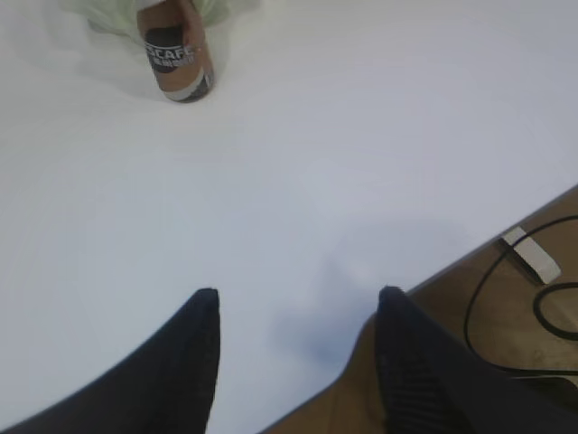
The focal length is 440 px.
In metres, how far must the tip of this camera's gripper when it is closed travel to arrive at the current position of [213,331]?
0.023

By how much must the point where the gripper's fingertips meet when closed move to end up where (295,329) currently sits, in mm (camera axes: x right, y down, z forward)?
(2, 63, 211)

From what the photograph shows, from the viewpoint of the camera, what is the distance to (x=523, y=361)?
1017mm

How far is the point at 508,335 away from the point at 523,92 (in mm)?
781

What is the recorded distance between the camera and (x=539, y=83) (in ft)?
1.502

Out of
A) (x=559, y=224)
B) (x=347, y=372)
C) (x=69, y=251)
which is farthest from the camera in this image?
(x=559, y=224)

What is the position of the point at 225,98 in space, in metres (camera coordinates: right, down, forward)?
(-0.066, -0.107, 0.458)

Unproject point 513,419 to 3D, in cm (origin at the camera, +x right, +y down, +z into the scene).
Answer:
(3.2, 3.1, 6.4)

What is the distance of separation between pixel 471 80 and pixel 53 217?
16.62 inches

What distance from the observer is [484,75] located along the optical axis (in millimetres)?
465

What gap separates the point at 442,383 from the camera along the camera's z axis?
75mm

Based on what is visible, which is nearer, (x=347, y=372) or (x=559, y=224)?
(x=347, y=372)

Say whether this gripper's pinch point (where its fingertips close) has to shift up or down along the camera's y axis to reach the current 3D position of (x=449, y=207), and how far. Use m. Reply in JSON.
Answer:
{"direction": "up", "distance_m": 0.027}

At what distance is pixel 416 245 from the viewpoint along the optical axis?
0.365 m

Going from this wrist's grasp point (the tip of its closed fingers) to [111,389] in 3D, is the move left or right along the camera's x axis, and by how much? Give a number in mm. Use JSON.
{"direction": "left", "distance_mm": 31}

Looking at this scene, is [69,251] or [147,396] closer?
[147,396]

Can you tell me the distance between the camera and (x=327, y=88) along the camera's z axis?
46.2 cm

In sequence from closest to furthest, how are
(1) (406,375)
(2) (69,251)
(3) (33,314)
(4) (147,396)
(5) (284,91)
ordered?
(4) (147,396), (1) (406,375), (3) (33,314), (2) (69,251), (5) (284,91)

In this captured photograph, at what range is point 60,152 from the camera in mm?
426

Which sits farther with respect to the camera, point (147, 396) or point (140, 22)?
point (140, 22)

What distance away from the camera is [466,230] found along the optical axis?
371 millimetres

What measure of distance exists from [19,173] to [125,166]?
0.097m

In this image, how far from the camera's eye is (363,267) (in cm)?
35.6

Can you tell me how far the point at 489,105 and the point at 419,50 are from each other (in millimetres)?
100

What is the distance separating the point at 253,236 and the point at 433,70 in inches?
10.44

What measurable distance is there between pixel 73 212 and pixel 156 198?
0.234 ft

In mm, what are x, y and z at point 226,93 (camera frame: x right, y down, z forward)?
(-66, -113, 462)
